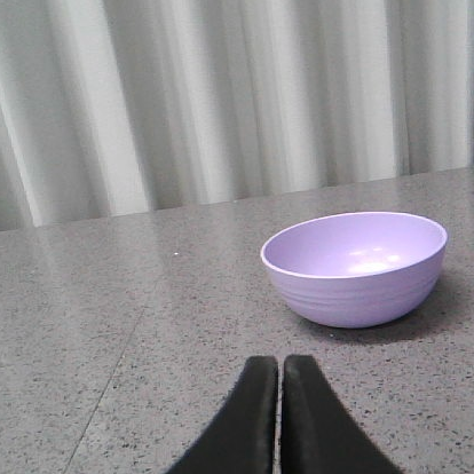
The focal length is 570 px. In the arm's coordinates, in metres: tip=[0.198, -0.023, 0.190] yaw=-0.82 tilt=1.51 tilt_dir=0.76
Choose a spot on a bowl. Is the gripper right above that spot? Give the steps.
Bowl: pixel (354, 285)
Where the gripper would land: (282, 401)
Gap right in the image ~ 0.036 m
Gap up in the image ~ 0.210 m
Image right, in the arm's axes = (cos(yaw), sin(yaw)) = (cos(-0.82), sin(-0.82)) = (0.682, -0.731)
Image up, in the arm's axes = (-sin(yaw), cos(yaw)) = (0.731, 0.682)
Move = gap right * image right + gap up * image up = 0.036 * (0.682, -0.731) + 0.210 * (0.731, 0.682) = (0.178, 0.117) m
New position = tip + move = (0.198, -0.023) + (0.178, 0.117) = (0.376, 0.094) m
Distance to move = sqrt(0.178**2 + 0.117**2) = 0.213 m
Lined up (within 0.02 m)? 0.213 >= 0.02, so no
